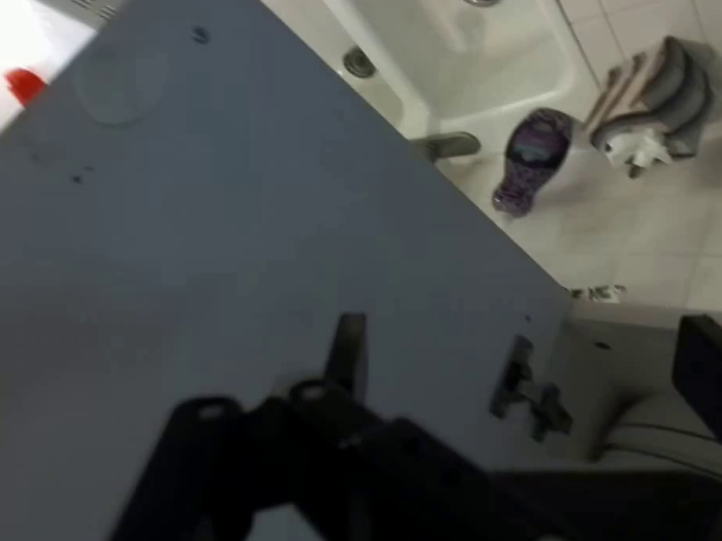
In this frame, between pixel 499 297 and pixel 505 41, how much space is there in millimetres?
893

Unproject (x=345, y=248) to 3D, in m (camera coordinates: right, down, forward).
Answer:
(-0.009, -0.012, 0.332)

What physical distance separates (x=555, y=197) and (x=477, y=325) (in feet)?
2.199

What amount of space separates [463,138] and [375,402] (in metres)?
0.921

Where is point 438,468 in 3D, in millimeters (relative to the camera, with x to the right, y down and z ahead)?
(12, 30, 86)

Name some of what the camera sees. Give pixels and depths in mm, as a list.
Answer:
- metal hinge [514,377]: 430 mm

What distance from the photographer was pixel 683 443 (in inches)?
17.29

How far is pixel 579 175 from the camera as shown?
3.246 feet

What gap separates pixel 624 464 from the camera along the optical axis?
1.533ft

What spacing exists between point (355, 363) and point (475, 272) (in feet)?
0.926

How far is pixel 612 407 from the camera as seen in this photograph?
515 mm

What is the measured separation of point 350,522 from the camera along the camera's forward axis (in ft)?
0.328

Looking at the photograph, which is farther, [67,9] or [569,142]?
[67,9]

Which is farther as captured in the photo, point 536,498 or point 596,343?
point 596,343

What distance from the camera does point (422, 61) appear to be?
1193mm

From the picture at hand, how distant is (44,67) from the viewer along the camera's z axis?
164.2 centimetres

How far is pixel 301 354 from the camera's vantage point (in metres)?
0.318

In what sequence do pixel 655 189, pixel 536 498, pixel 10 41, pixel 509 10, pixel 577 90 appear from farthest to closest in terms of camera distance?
1. pixel 10 41
2. pixel 509 10
3. pixel 577 90
4. pixel 655 189
5. pixel 536 498
